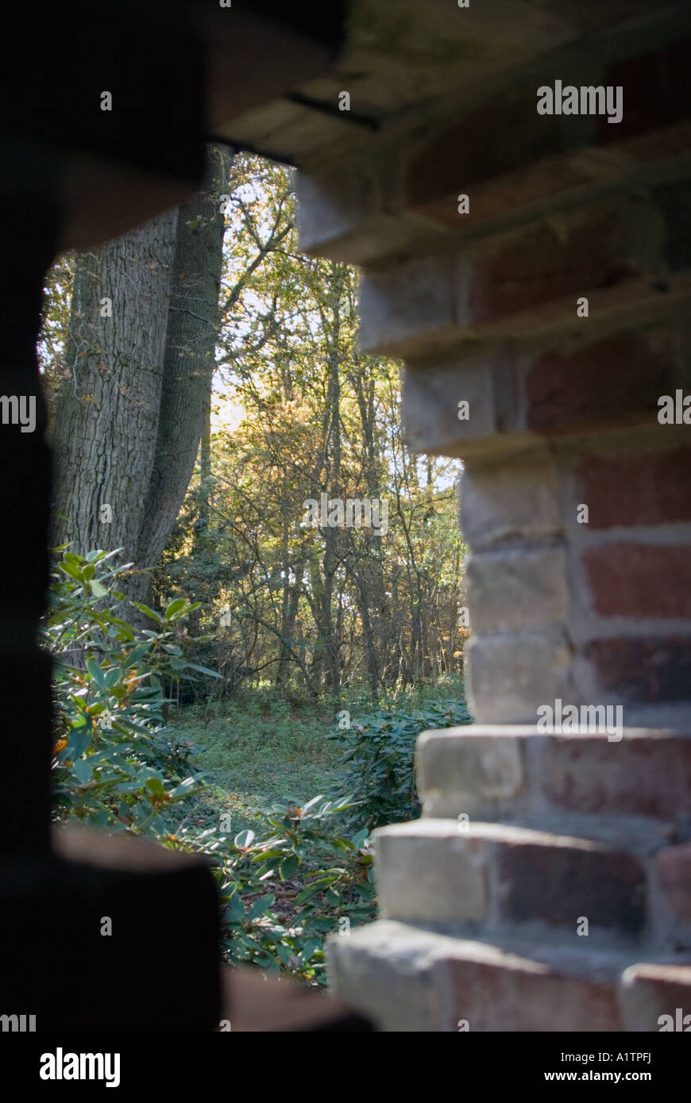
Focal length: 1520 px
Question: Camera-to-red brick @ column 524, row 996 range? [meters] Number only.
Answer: 0.938

